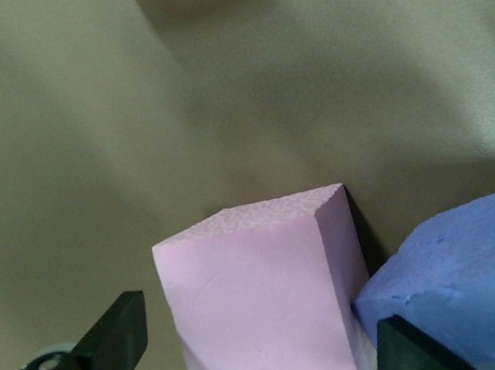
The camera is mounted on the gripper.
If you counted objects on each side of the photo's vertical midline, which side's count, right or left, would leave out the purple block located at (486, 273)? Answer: Left.
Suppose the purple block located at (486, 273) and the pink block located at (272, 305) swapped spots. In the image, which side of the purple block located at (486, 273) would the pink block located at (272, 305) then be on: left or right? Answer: Right.
